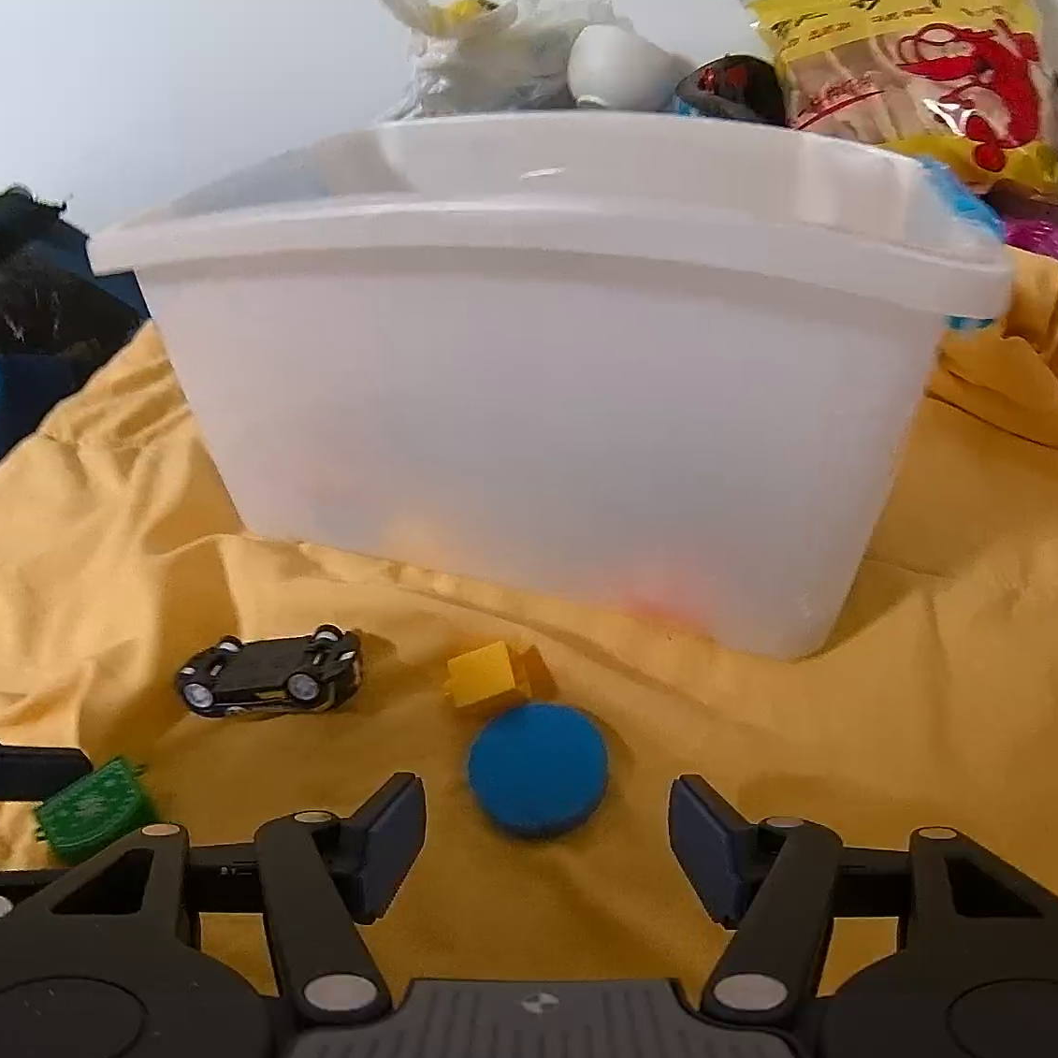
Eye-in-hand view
**Question:** Reading the picture like a line of English text, which of the small yellow block at (493, 678) or the car would you reach first?
**Answer:** The car

**Question:** Should a gripper that must stay clear of the car avoid moving left from the blue disc, as seen by the camera?
**Answer:** Yes

